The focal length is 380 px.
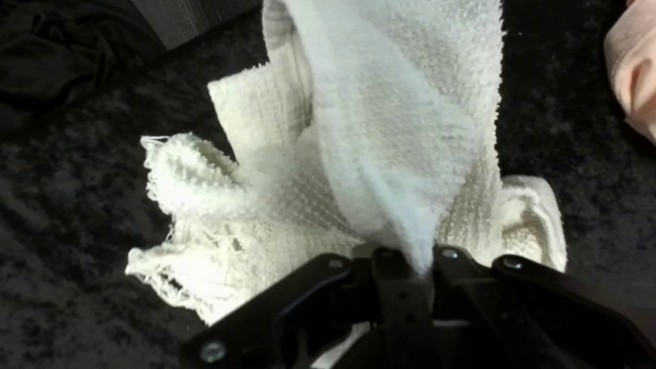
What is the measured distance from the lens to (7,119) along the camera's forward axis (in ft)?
3.41

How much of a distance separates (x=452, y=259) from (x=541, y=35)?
0.545 feet

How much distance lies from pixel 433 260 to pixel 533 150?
147 millimetres

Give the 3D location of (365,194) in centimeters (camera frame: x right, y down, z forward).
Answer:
(1.3, 0.3, 13.7)

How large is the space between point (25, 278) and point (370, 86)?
0.851ft

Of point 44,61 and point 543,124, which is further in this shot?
point 44,61

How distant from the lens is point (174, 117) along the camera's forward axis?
0.23 metres

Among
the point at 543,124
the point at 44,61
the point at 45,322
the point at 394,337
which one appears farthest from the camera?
the point at 44,61

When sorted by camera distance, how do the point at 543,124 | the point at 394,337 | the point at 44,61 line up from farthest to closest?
the point at 44,61, the point at 543,124, the point at 394,337

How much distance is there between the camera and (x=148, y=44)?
3.413 feet

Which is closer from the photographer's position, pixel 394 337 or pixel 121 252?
pixel 394 337

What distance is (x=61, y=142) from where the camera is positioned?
227 mm

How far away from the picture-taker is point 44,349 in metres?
0.26

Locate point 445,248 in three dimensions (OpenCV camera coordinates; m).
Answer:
(0.040, 0.022, 0.132)

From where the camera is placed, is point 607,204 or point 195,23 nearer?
point 607,204

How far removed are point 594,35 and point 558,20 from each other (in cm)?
2.3

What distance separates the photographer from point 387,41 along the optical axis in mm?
138

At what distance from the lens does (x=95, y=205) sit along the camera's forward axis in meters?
0.24

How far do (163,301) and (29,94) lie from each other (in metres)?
1.10

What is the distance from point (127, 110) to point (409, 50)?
0.564 feet

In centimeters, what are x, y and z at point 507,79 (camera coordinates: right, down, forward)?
(10.5, -6.4, 22.3)

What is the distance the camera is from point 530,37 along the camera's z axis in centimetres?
21.7

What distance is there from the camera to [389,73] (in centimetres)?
13.8
